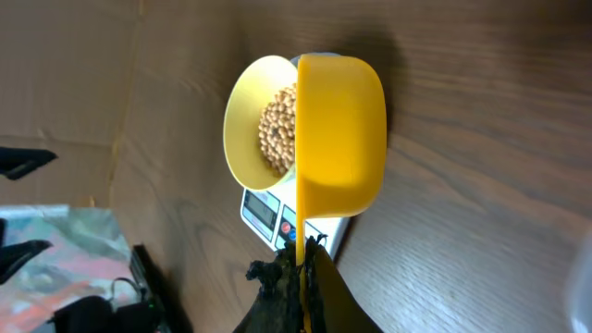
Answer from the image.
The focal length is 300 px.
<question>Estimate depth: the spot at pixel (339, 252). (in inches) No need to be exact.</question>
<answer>12 inches</answer>
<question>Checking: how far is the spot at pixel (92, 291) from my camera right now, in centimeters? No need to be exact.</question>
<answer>105 centimeters</answer>
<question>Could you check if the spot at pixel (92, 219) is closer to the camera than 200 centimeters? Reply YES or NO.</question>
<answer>YES</answer>
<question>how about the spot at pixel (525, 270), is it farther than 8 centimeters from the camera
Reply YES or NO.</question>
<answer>YES</answer>
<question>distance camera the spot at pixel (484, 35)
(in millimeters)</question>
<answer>216 millimeters</answer>
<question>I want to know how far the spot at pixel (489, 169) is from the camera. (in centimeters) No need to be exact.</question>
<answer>21 centimeters</answer>
